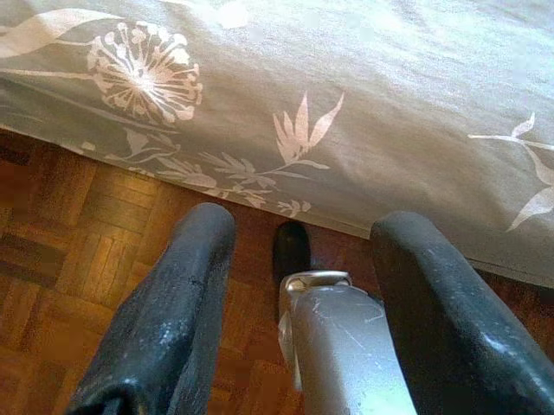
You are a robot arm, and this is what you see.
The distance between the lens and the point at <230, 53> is 227 millimeters.
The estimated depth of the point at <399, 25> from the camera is 220 millimeters.
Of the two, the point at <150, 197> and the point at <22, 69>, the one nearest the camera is the point at <22, 69>.
